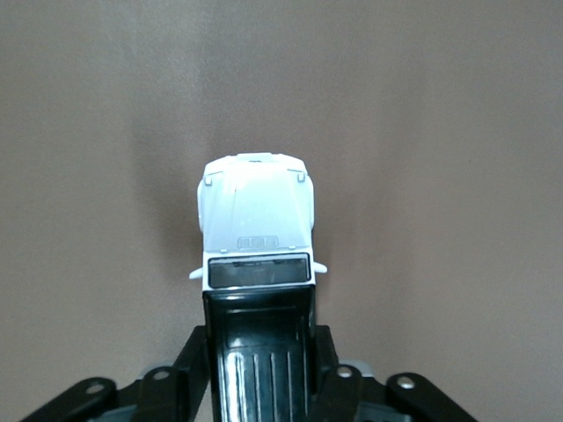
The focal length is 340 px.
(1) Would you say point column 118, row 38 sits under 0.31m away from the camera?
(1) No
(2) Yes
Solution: 2
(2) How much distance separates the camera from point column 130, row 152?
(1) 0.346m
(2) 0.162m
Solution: 2
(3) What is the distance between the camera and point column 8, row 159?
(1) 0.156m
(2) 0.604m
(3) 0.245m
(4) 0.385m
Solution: 1
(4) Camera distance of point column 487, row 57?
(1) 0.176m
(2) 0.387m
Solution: 1
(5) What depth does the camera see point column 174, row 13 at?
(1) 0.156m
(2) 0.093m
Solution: 1
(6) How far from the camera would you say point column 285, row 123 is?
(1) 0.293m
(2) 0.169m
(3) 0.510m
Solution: 2
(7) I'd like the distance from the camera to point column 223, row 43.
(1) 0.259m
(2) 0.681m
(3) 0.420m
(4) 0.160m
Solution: 4
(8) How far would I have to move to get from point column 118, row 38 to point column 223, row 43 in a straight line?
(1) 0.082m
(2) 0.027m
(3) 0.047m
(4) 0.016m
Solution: 3
